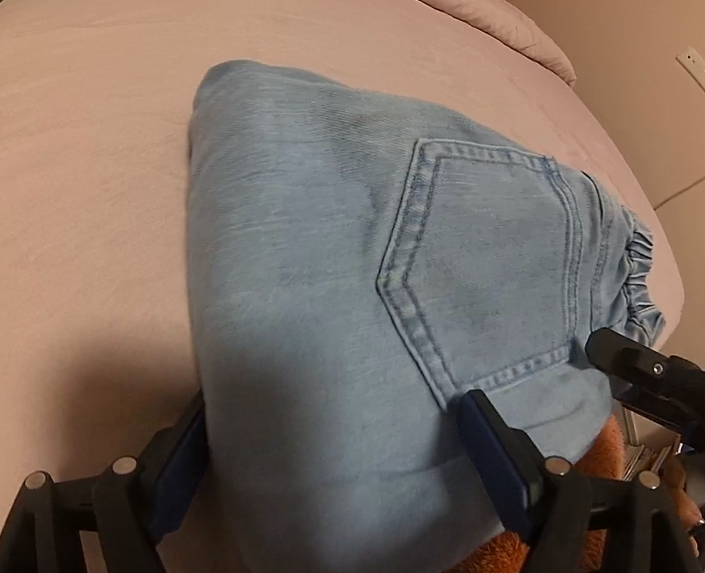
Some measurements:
Tell me the distance from the viewpoint to the stitched back pocket at [483, 266]. [m] Answer in a sentence. From the lens, the stitched back pocket at [483, 266] is about 0.120 metres away.
Let me know the depth of the folded light-blue denim pants at [347, 283]. [m] Answer in a sentence. The folded light-blue denim pants at [347, 283] sits 0.103 metres from the camera.
Of the spot at [260, 42] and the spot at [429, 350], which one is farther from the camera? Answer in a sentence. Comparing how far the spot at [429, 350] and the spot at [260, 42] are from the camera, the farther is the spot at [260, 42].
How far off is the stitched back pocket at [483, 266] from the spot at [260, 42]? [m] Answer in a sentence. A straight line from the spot at [260, 42] to the stitched back pocket at [483, 266] would be 0.211 metres long.
The folded light-blue denim pants at [347, 283] is how far from the spot at [389, 4]? [m] Answer in a sentence. The distance of the spot at [389, 4] from the folded light-blue denim pants at [347, 283] is about 0.489 metres.
What is the depth value of the spot at [541, 149]? [m] Answer in a sentence. From the viewpoint of this photo, the spot at [541, 149] is 0.306 metres away.
Which is the far one, the spot at [389, 4] or the spot at [231, 452]? Answer in a sentence. Of the spot at [389, 4] and the spot at [231, 452], the more distant from the viewpoint is the spot at [389, 4].
i need the depth for the spot at [165, 364]
[m] Answer in a sentence. Looking through the camera, the spot at [165, 364] is about 0.093 metres away.
